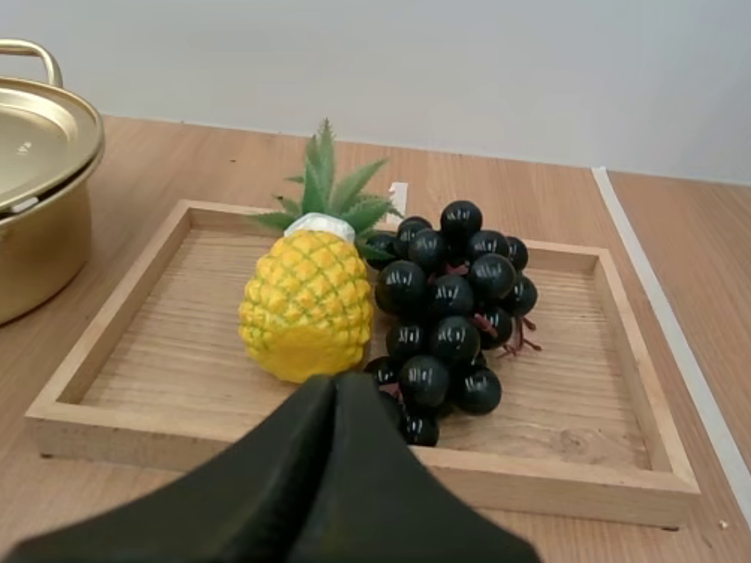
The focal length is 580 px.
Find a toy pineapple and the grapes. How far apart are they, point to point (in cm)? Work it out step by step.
Toy pineapple: pixel (307, 300), depth ≈ 23.3 cm
Grapes: pixel (448, 303), depth ≈ 24.9 cm
Gap in the image plane ≈ 5.8 cm
Depth gap = 24.9 - 23.3 = 1.6 cm
Straight-line distance = √(gap in the image plane² + depth gap²) = √(5.8² + 1.6²) = 6.0 cm
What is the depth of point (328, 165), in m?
0.307
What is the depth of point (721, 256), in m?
0.399
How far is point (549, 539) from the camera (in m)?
0.225
